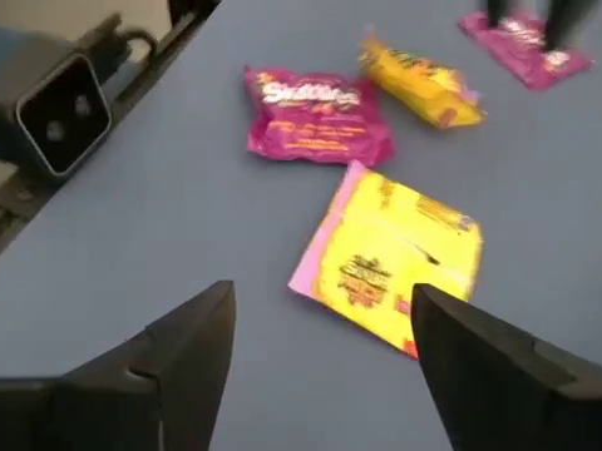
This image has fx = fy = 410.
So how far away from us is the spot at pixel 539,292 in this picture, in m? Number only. 0.203
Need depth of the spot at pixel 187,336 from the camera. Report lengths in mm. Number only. 71
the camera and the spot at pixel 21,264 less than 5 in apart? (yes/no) No.
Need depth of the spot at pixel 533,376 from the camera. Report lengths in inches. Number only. 2.5
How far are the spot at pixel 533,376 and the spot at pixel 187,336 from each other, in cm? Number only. 5.6
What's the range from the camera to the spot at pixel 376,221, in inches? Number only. 7.8
